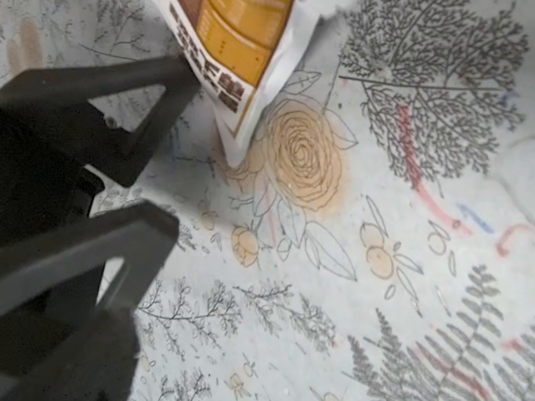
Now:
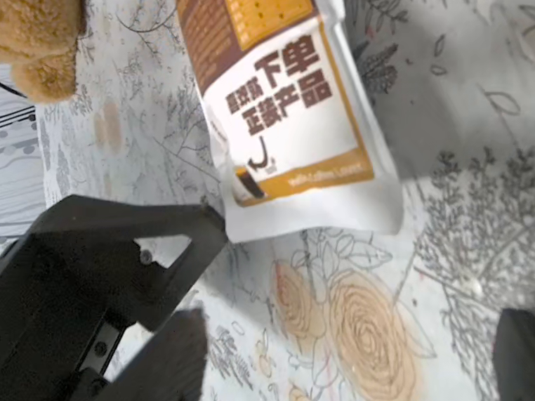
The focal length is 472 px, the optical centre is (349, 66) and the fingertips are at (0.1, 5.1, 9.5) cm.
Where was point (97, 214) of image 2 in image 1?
[62, 80]
